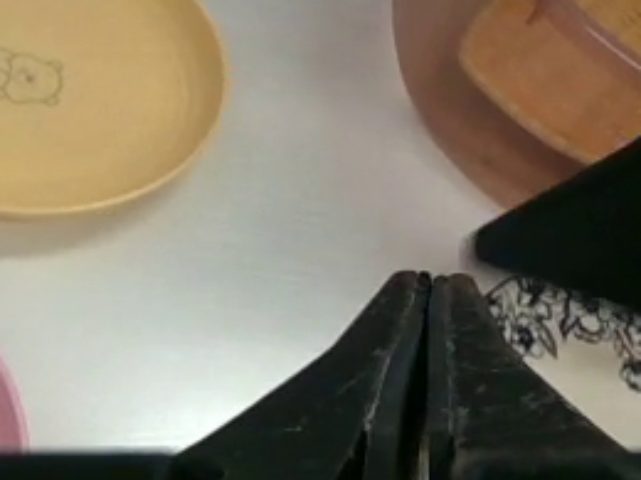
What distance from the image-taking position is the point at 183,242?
48.0cm

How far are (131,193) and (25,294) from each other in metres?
0.064

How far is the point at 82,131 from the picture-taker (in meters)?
0.490

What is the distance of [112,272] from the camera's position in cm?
46.0

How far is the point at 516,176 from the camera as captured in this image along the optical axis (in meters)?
0.544

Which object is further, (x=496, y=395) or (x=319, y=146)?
(x=319, y=146)

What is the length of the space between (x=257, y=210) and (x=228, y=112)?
0.212 feet

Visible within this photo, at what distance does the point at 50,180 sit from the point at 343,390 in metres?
0.394

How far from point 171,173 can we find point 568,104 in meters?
0.198

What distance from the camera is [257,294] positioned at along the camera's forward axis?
18.79 inches

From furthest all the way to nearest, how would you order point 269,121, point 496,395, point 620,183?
point 269,121 > point 620,183 > point 496,395

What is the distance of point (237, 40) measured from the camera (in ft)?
1.852

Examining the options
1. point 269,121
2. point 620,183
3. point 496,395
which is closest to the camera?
point 496,395

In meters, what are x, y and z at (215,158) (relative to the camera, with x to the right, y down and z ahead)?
(-0.053, -0.043, 0.513)

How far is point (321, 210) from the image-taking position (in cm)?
51.7

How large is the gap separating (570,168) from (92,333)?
0.258 m

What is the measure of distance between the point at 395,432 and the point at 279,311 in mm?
390

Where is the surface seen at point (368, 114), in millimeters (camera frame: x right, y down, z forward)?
(29, -74, 566)

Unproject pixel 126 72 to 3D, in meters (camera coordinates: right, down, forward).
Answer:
(-0.099, -0.087, 0.515)

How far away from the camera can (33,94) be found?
0.492 metres

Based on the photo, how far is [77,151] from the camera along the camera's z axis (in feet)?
1.582

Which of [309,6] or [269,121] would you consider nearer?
[269,121]

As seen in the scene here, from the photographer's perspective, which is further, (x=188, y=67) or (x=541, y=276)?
(x=188, y=67)
